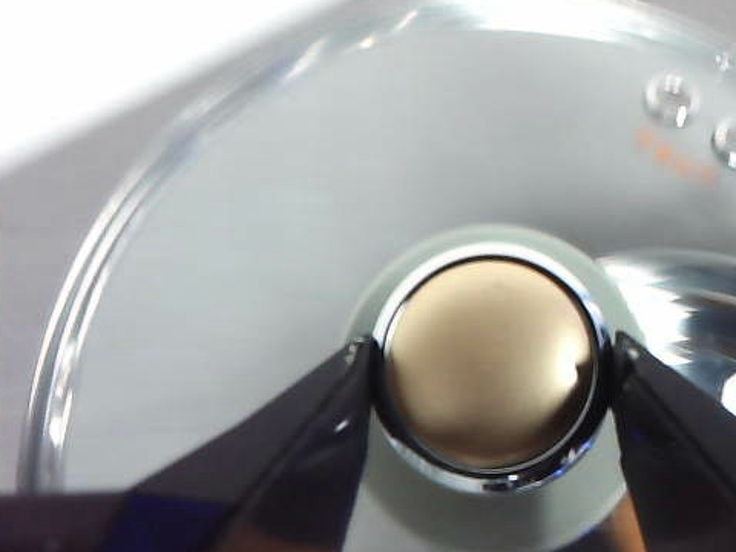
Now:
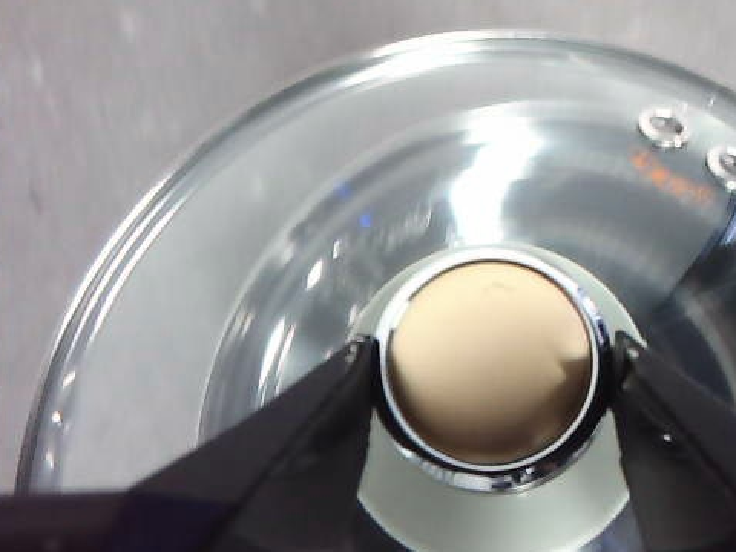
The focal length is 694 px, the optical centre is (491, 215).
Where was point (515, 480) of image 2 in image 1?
moved
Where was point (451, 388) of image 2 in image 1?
moved
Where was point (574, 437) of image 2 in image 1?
moved
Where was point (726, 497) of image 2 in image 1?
on the gripper
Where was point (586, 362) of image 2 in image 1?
moved
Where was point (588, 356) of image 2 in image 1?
moved
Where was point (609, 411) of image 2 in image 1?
on the gripper
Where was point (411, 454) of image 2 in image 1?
moved
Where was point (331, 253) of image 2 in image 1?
hidden
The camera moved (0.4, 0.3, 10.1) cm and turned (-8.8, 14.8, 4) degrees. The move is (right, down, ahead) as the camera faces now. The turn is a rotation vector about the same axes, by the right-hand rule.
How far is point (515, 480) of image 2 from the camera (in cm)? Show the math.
In image 1: it moved, so can't triangulate
Estimated depth ≈ 11.4 cm
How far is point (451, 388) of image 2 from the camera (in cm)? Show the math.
In image 1: it moved, so can't triangulate
Estimated depth ≈ 11.7 cm
